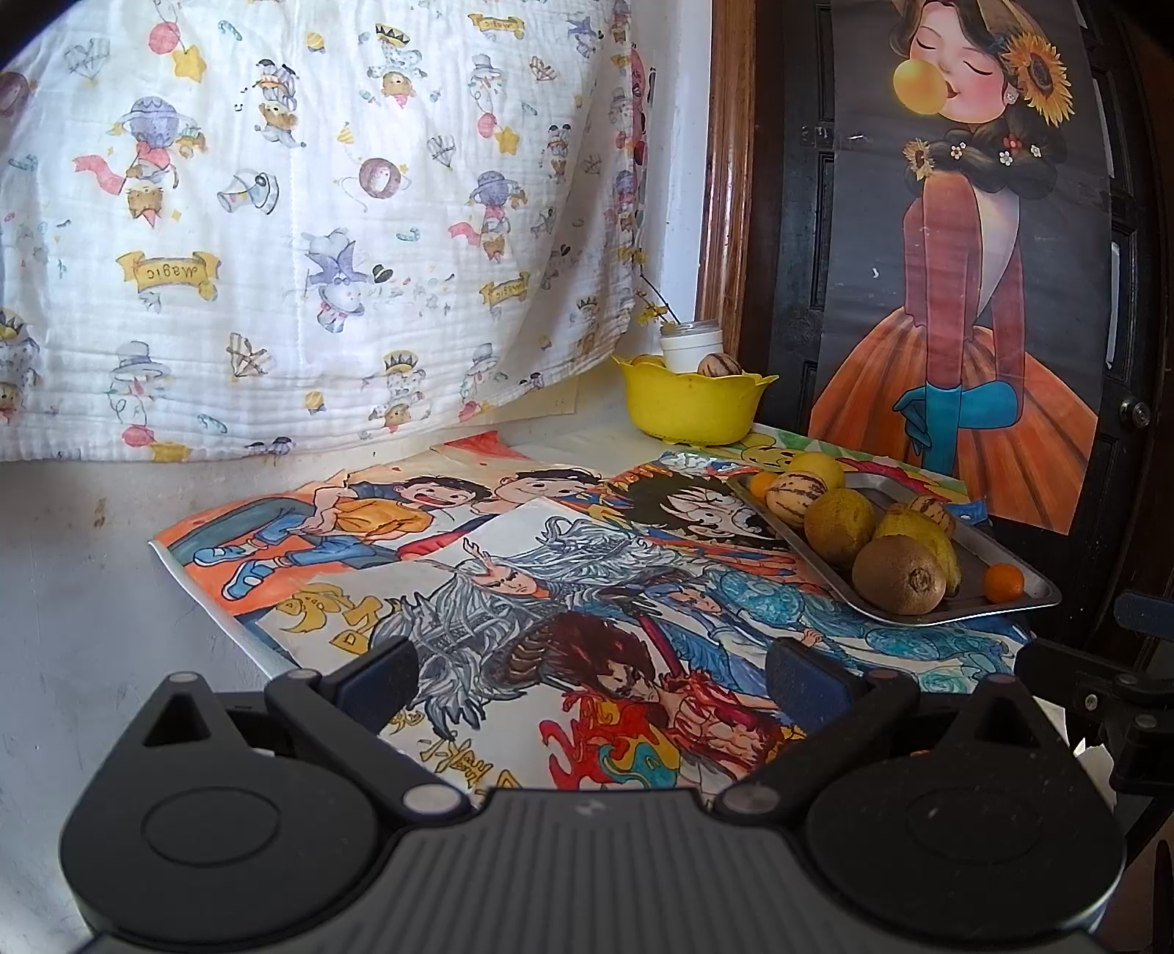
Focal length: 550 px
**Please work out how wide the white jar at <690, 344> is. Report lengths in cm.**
About 8.0 cm

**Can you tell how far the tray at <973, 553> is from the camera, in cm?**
About 39.1 cm

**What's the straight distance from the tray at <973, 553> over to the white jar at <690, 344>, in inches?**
About 16.5 in

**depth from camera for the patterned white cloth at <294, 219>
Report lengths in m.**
About 0.292 m

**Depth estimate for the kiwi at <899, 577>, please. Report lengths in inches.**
About 10.7 in

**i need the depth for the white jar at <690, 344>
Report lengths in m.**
About 0.657 m

